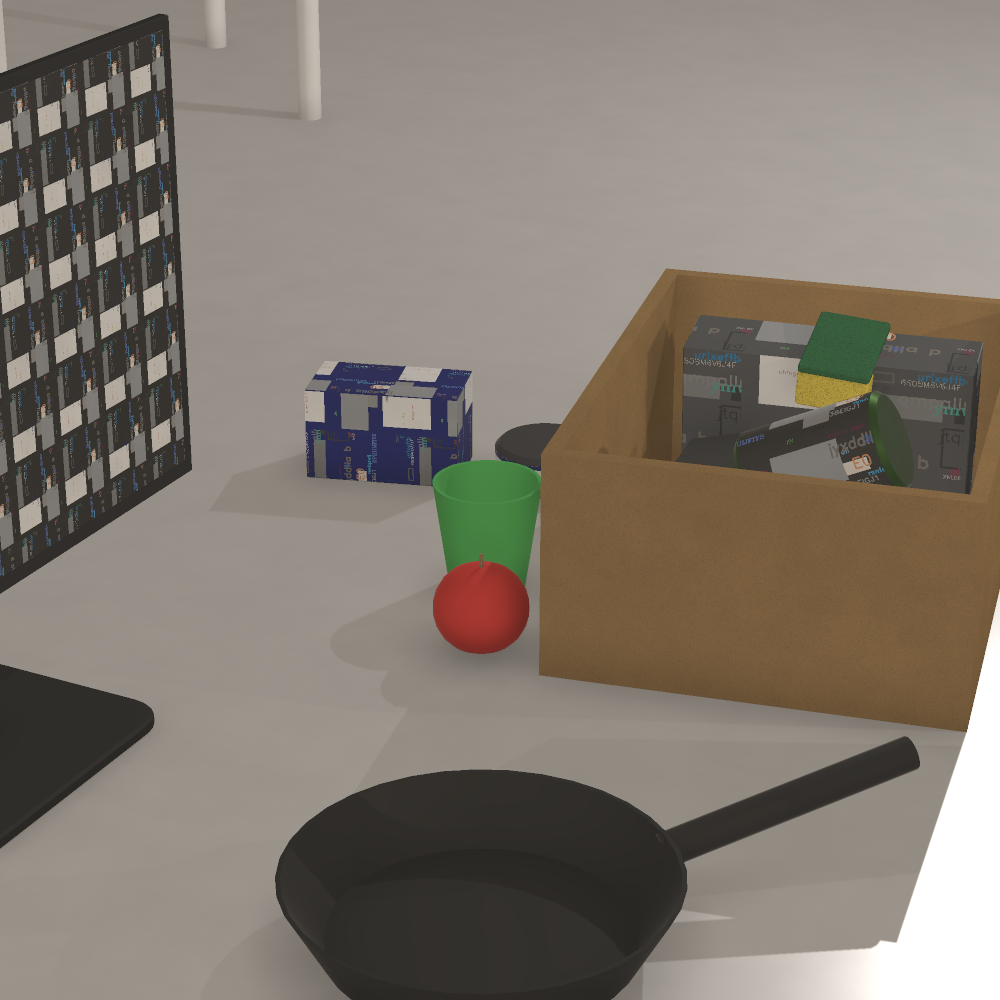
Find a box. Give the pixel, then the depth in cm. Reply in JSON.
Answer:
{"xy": [387, 422], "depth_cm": 209.1}

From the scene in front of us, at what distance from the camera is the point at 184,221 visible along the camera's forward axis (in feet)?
9.01

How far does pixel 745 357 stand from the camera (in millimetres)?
1968

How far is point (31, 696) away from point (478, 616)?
0.31m

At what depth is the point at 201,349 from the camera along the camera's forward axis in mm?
2395

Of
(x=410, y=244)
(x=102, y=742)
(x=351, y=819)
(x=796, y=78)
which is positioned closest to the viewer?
(x=351, y=819)

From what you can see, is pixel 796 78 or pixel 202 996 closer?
pixel 202 996

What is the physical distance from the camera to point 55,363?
1.69m

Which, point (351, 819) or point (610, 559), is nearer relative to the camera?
point (351, 819)

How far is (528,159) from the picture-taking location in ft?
9.71

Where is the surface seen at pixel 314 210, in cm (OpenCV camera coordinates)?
(-20.2, -31.5, 278.2)

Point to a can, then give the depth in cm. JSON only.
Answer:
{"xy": [834, 443], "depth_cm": 177.6}

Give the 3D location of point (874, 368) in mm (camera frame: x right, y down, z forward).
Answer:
(284, -100, 1943)

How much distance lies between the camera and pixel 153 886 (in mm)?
1559

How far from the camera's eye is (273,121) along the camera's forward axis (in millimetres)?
3102

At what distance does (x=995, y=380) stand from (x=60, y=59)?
81.0cm

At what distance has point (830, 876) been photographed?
5.154 ft

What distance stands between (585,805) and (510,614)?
10.14 inches

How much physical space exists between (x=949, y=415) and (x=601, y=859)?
551 millimetres
